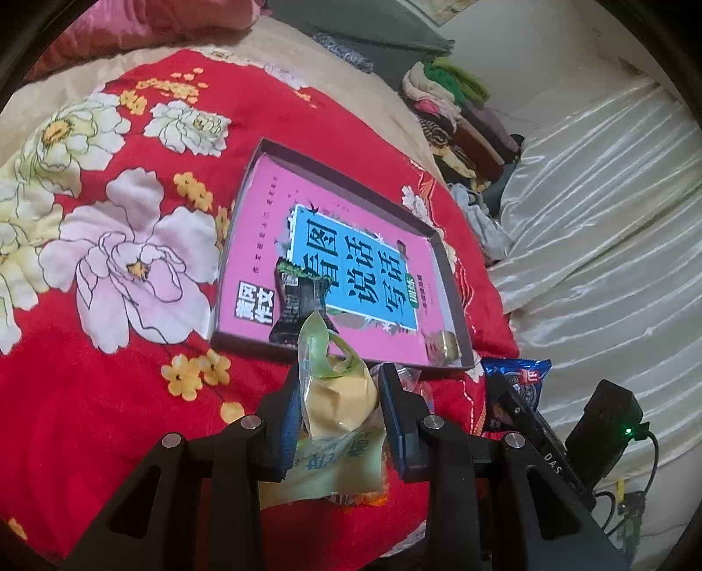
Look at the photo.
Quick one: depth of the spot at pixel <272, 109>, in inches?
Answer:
13.3
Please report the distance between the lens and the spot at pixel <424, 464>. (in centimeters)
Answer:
6.5
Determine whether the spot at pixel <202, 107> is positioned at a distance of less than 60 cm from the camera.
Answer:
Yep
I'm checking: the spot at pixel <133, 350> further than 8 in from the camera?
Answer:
Nope
